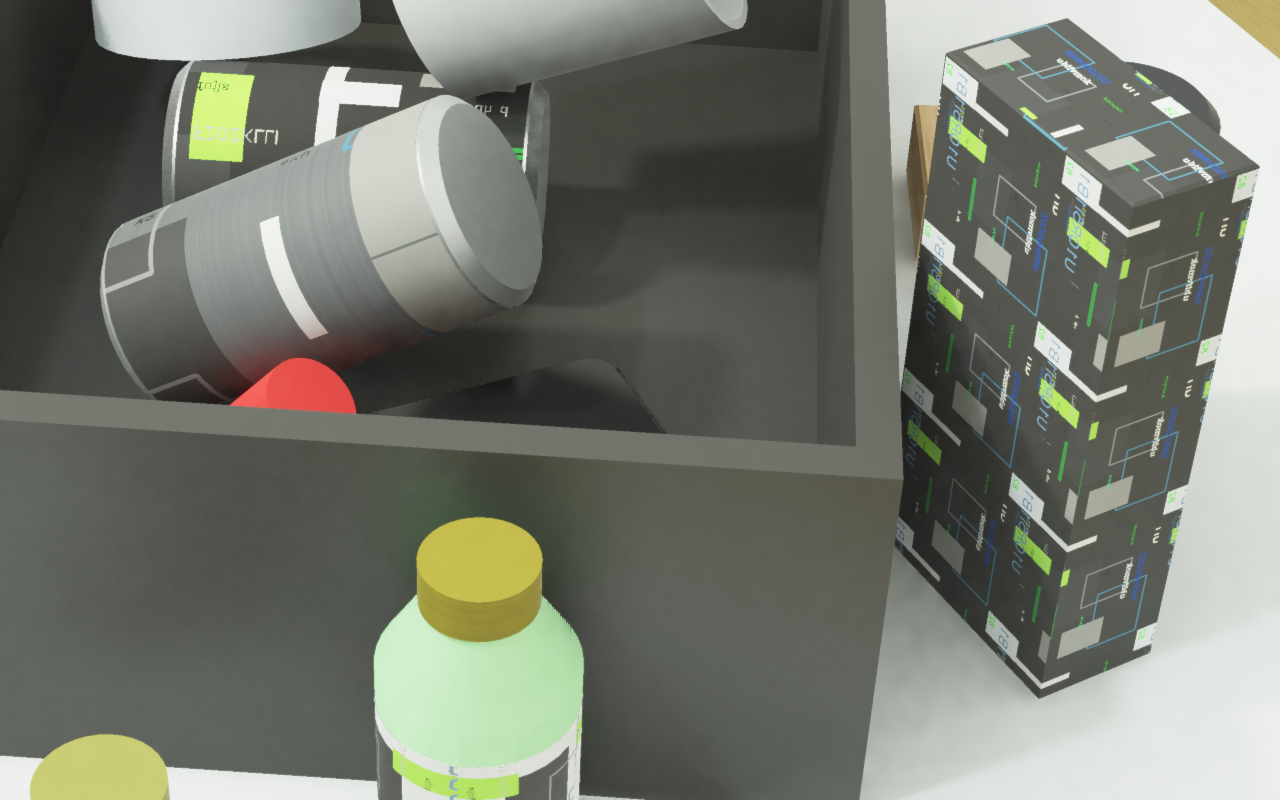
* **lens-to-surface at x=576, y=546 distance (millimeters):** 672
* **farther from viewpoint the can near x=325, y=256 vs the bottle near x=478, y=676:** can
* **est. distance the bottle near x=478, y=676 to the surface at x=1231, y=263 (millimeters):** 223
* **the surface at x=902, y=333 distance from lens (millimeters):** 896
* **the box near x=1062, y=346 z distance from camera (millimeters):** 701
